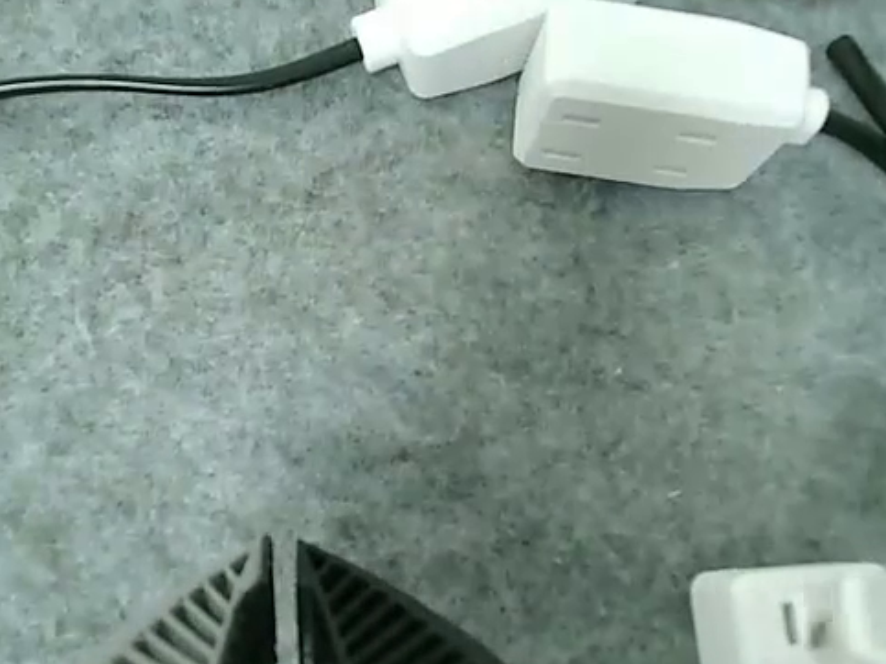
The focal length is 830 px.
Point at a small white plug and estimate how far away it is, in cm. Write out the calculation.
Location: (650, 96)
Edge pixels: (661, 187), (686, 14)
Apparent span = √((686 - 661)² + (187 - 14)²) = 175 px
Physical span ≈ 3.3 cm
Distance = focal length · physical span / apparent span = 830 · 3.3 / 175 = 15.7 cm
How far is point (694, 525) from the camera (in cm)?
16.5
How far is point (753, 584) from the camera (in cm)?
14.5
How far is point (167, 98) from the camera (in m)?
0.180
